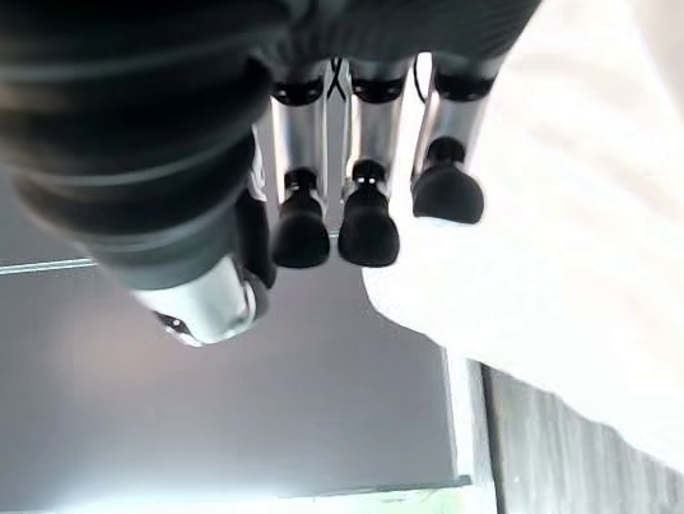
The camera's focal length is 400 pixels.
[request] What's the range from the camera to the spot at pixel (200,250), in metres?
[reply] 0.077 m
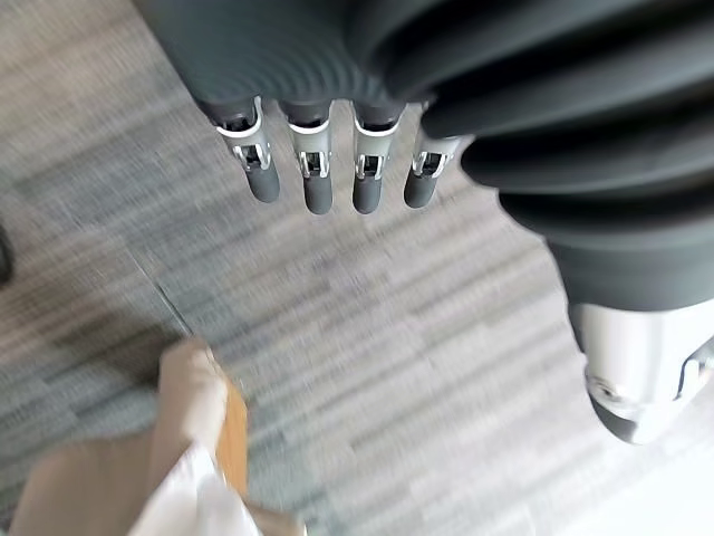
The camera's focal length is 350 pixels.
[request] What's the range from the camera to the spot at pixel (177,184), in metres?
[reply] 0.533 m
